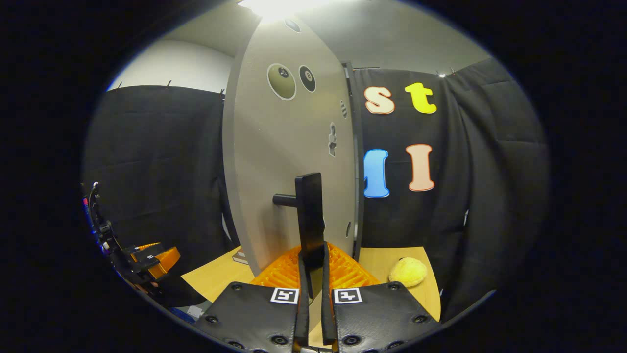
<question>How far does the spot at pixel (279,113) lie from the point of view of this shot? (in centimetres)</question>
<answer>12 centimetres.</answer>
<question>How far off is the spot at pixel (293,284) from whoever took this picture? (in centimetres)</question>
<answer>7 centimetres.</answer>
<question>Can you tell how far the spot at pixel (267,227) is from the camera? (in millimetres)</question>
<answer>109 millimetres.</answer>
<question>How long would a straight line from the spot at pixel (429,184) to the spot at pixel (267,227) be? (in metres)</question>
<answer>1.00 metres.</answer>
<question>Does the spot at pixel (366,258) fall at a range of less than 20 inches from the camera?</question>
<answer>Nope.</answer>
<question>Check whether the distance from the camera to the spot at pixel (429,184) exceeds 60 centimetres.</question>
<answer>Yep.</answer>
